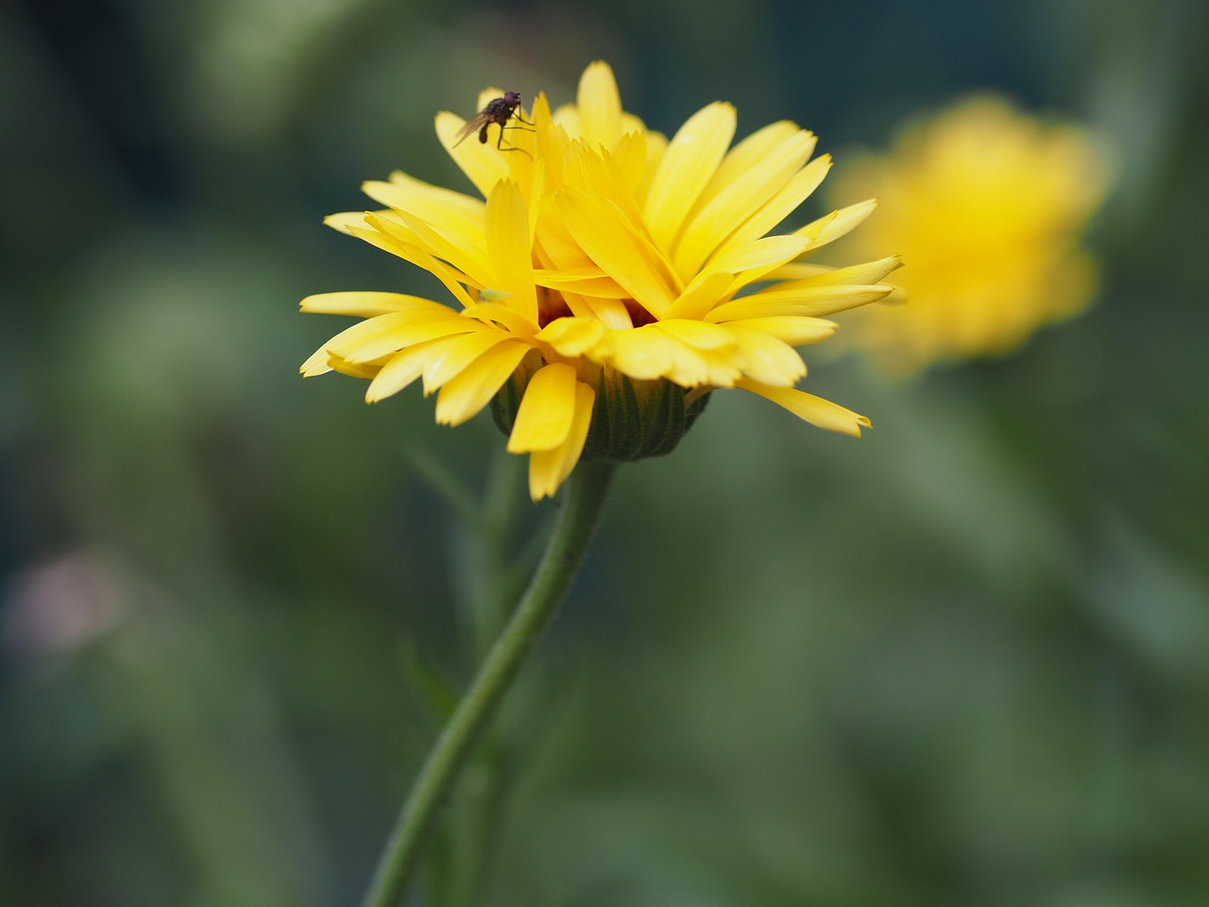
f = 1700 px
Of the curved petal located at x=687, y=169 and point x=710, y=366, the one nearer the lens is point x=710, y=366.
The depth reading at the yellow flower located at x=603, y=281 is 0.144 metres.
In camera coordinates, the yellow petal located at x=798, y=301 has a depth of 0.138 metres.
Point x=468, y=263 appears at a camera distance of 0.143 metres.
